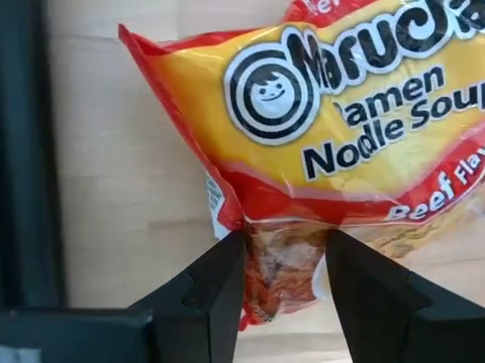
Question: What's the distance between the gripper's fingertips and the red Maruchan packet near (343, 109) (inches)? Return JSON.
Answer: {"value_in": 2}

